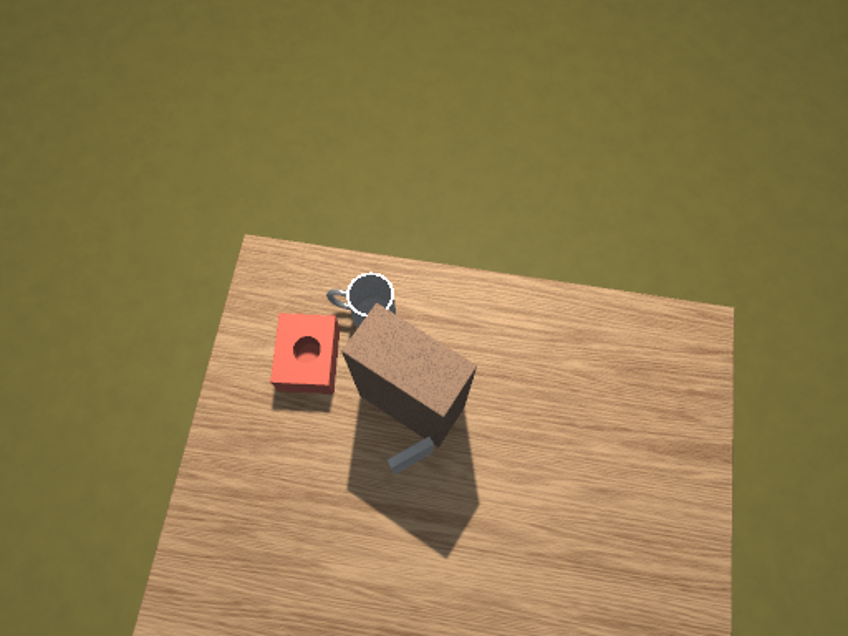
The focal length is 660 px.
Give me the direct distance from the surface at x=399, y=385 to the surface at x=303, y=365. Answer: 25 centimeters.
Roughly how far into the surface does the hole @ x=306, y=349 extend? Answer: 4 centimeters.
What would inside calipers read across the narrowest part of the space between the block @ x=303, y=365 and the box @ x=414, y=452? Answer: 14 centimeters.
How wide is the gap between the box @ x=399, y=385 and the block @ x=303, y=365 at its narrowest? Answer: 4 centimeters.
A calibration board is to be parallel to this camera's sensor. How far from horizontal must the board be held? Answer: 19°.
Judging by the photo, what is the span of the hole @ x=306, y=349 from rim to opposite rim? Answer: 4 centimeters.
